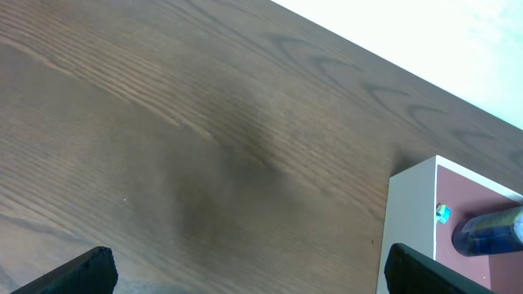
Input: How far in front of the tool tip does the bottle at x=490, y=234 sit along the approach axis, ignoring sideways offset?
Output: 21.8cm or so.
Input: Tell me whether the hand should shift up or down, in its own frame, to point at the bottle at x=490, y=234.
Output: It's down.
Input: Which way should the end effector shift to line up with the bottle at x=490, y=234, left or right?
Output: Right!
